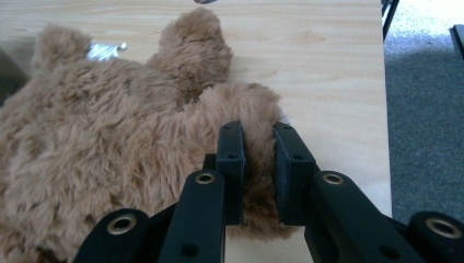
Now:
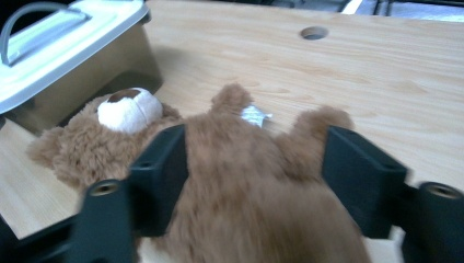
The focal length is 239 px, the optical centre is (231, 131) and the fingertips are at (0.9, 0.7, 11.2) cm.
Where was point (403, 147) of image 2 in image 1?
[305, 101]
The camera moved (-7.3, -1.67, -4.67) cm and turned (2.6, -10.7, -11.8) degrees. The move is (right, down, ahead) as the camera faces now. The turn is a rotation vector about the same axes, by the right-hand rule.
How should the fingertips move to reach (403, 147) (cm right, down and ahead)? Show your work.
Match in image 1: (305, 101)
Lens distortion: small
Without the rotation = (305, 101) rotated by (-2.6, 10.7, 11.8) degrees = (361, 132)
Parallax in x = 361 - 403 = -42 px
Pixels from centre = 361 - 231 = 130 px
Depth = (focal length * move right - pixels from centre * move ahead) / parallax = (239 * (-7.3) - 130 * (-4.67)) / (-42) = (-1744.7 - (-607.1)) / (-42) = -1137.6 / (-42) = 27.1 cm
Right of the camera: about 19.7 cm
Down from the camera: about 1.8 cm
From the fingertips = (right, down, depth) - fingertips = (19.7, 1.8, 27.1) - (0.9, 0.7, 11.2) = (18.8, 1.1, 15.9) cm
Is that point where the fingertips would close? no
